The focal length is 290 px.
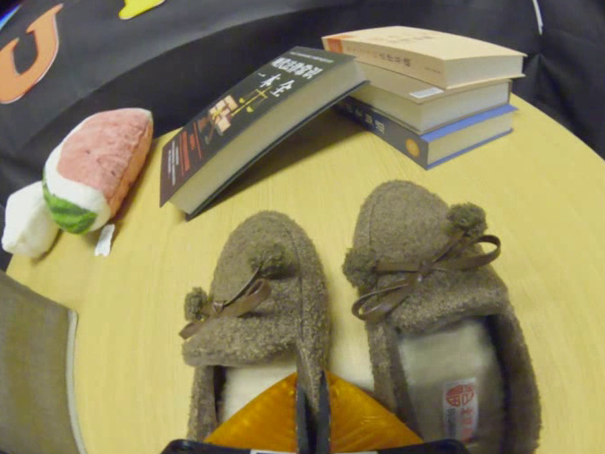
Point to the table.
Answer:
(602, 278)

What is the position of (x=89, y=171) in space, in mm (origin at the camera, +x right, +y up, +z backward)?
(-295, 94, -307)

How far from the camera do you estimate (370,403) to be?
9.9 centimetres

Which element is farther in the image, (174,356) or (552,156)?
(552,156)

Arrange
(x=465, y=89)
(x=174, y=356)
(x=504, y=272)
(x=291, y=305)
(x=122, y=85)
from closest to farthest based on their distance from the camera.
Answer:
(x=291, y=305)
(x=504, y=272)
(x=174, y=356)
(x=465, y=89)
(x=122, y=85)

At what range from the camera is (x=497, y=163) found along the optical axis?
0.254 meters

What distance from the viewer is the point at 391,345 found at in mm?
129

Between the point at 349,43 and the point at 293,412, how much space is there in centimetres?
42.9

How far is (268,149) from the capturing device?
11.59 inches

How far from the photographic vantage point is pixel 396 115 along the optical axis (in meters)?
0.269

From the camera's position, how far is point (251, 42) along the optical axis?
0.490 m

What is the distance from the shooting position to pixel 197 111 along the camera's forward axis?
23.38 inches

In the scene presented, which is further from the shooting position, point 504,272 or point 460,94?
point 460,94

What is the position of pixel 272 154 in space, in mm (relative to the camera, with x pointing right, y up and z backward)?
(-41, 111, -373)

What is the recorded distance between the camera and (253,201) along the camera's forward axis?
31.0 centimetres

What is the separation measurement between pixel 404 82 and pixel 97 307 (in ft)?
1.449

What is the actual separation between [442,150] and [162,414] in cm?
38.0

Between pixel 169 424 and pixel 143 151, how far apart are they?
1.532ft
